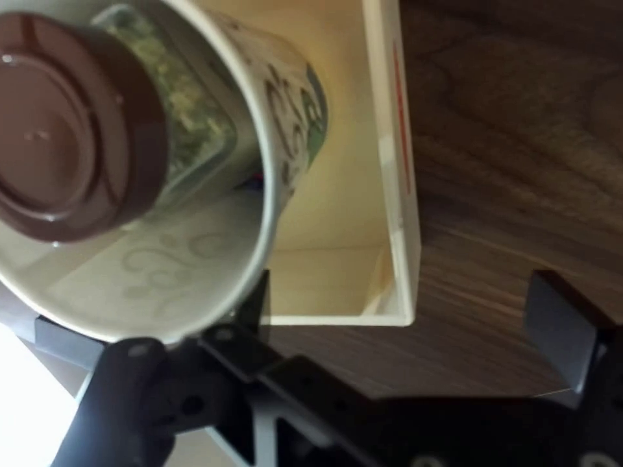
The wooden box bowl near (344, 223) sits 22.3 cm from the camera.
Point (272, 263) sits 22.8 cm from the camera.
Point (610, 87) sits 17.8 cm from the camera.
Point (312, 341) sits 26.1 cm from the camera.
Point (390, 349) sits 25.0 cm from the camera.
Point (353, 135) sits 20.6 cm from the camera.
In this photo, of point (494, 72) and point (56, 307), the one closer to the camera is point (56, 307).
